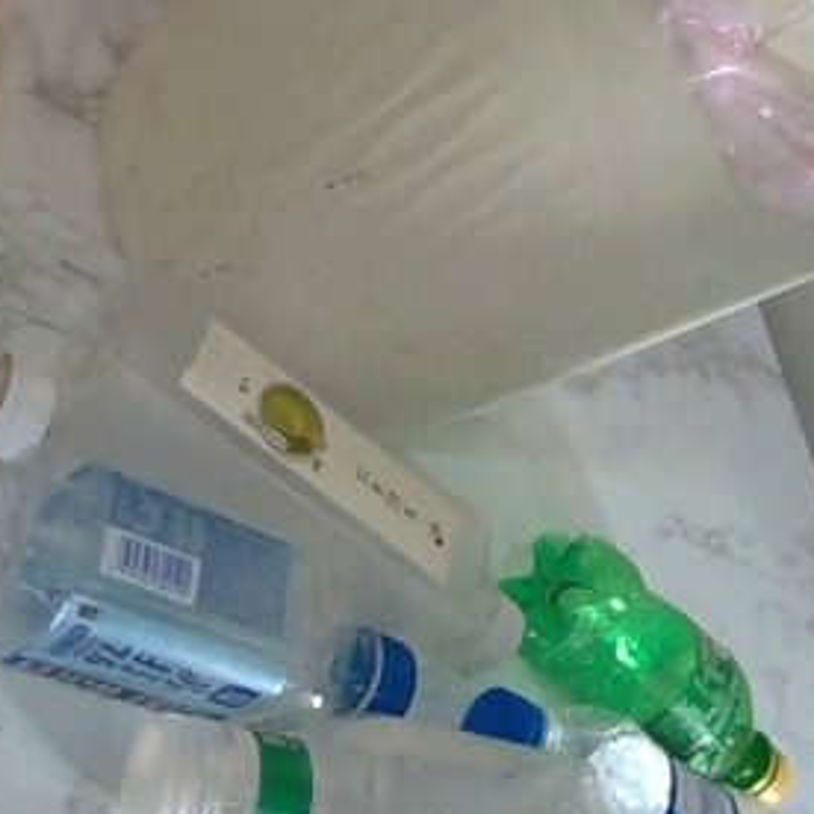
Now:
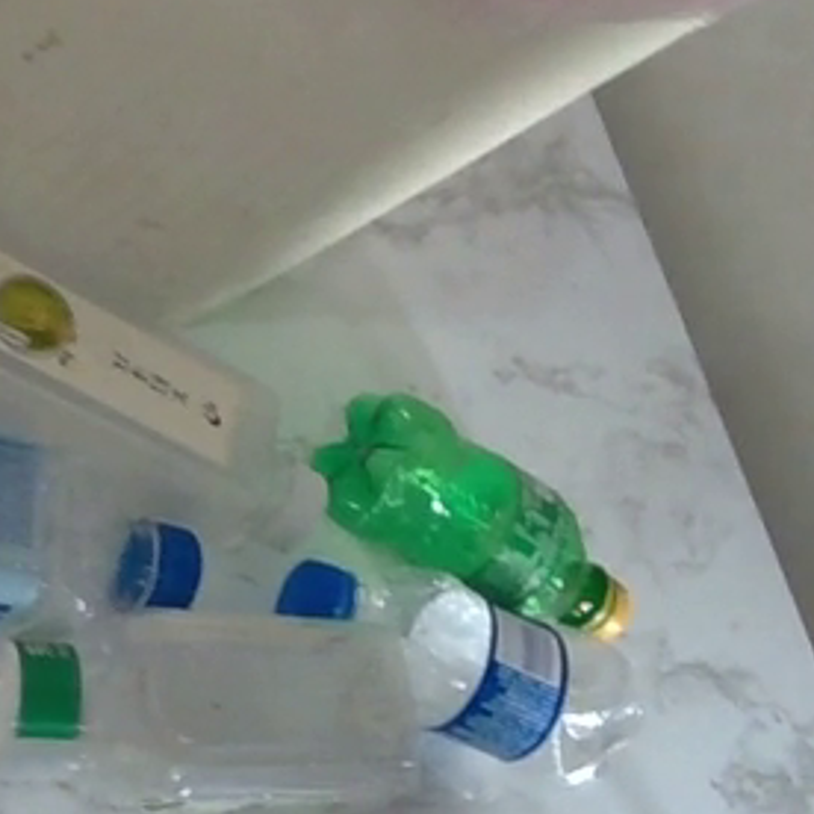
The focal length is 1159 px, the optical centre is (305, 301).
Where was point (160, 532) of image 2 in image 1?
[382, 641]
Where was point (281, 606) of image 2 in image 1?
[472, 727]
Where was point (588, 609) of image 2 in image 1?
[750, 774]
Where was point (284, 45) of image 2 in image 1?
[584, 203]
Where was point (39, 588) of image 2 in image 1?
[287, 679]
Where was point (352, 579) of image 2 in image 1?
[539, 711]
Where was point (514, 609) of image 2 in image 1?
[687, 762]
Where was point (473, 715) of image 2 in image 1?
out of view
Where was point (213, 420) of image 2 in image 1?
[437, 539]
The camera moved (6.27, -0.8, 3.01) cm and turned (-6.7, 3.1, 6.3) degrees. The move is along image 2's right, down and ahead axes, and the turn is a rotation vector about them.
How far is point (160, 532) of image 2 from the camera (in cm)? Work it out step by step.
Match in image 1: (382, 641)
Lens distortion: small
With the camera's turn undone = (382, 641) rotated by (6.7, -3.1, -6.3) degrees = (346, 491)
Parallax in x = 346 − 160 = 186 px
Pixels from centre = 346 − 305 = 41 px
Depth = (focal length × move right − pixels from centre × move ahead) / parallax = (1159 × 6.27 − 41 × 3.01) / 186 = (7266.93 − 123.41) / 186 = 7143.52 / 186 = 38.4 cm
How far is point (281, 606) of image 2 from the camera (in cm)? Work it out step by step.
Match in image 1: (472, 727)
Lens distortion: small
With the camera's turn undone = (472, 727) rotated by (6.7, -3.1, -6.3) degrees = (440, 560)
Parallax in x = 440 − 281 = 159 px
Pixels from centre = 440 − 305 = 135 px
Depth = (focal length × move right − pixels from centre × move ahead) / parallax = (1159 × 6.27 − 135 × 3.01) / 159 = (7266.93 − 406.35) / 159 = 6860.58 / 159 = 43.1 cm
